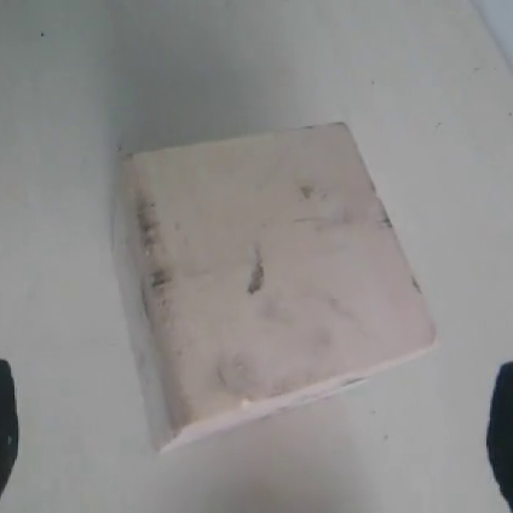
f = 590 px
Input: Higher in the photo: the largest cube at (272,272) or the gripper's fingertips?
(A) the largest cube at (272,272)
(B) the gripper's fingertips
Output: A
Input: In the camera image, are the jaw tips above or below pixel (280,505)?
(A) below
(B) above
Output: B
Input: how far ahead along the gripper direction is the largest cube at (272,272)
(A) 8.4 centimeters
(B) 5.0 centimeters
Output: B
